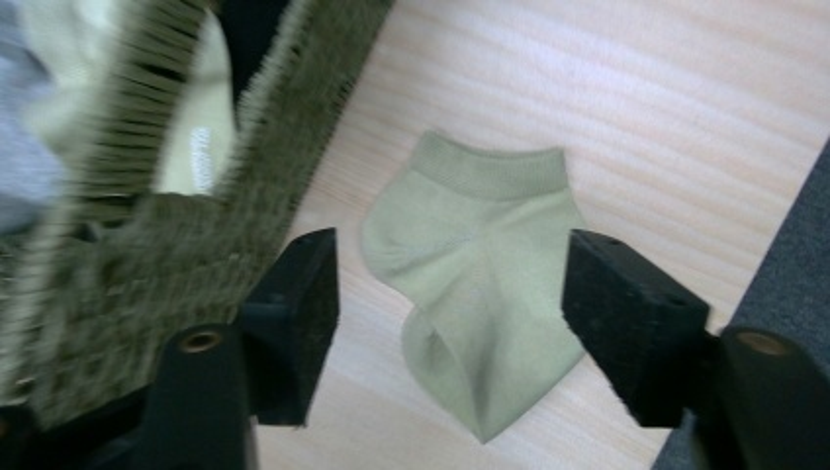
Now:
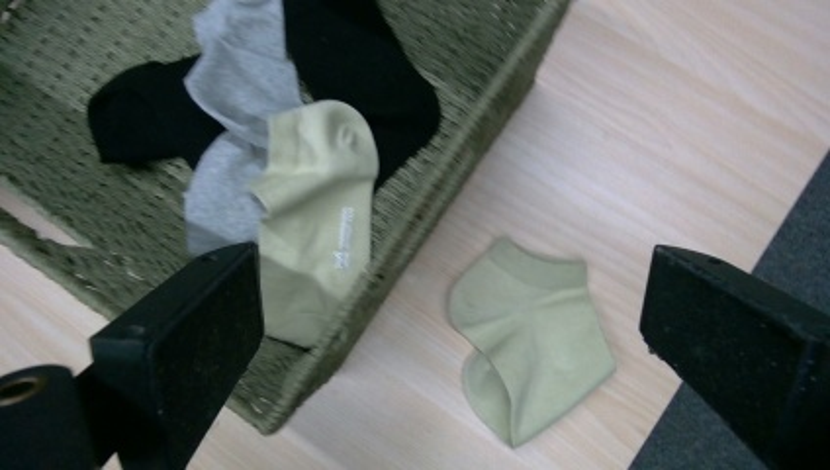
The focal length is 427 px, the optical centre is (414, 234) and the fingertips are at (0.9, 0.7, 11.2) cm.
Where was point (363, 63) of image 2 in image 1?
out of view
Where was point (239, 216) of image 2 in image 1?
[33, 163]
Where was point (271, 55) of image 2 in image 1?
out of view
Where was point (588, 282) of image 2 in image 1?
[569, 182]
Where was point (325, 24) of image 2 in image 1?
out of view
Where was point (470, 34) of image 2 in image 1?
out of view
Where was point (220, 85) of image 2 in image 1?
out of view
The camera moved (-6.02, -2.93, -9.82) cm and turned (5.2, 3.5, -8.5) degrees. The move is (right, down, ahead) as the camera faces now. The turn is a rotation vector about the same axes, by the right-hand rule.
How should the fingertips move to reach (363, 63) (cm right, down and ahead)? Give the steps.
In image 1: out of view, so can't triangulate
Depth ≈ 30.1 cm
Right of the camera = (x − centre x) × depth / focal length = (363 − 414) × 30.1 / 427 = -3.6 cm
Down from the camera = (y − centre y) × depth / focal length = (63 − 234) × 30.1 / 427 = -12.1 cm
Offset = (right, down, depth) − fingertips = (-3.6, -12.1, 30.1) − (0.9, 0.7, 11.2) = (-4.5, -12.8, 18.9) cm
Between the fingers? no
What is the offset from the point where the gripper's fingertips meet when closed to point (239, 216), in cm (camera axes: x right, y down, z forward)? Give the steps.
In image 1: (33, 163)
Lens distortion: small
With the camera's turn undone = (33, 163) rotated by (-5.2, -3.5, 8.5) degrees = (4, 140)
Disparity in x = 4 − 239 = -235 px
Pixels from centre = 4 − 414 = -410 px
Depth = (focal length × move right − pixels from centre × move ahead) / disparity = (427 × (-6.02) − (-410) × (-9.82)) / (-235) = (-2570.54 − 4026.2) / (-235) = -6596.74 / (-235) = 28.1 cm
Right of the camera = (x − centre x) × depth / focal length = (239 − 414) × 28.1 / 427 = -11.5 cm
Down from the camera = (y − centre y) × depth / focal length = (216 − 234) × 28.1 / 427 = -1.2 cm
Offset = (right, down, depth) − fingertips = (-11.5, -1.2, 28.1) − (0.9, 0.7, 11.2) = (-12.4, -1.9, 16.9) cm
Between the fingers? no
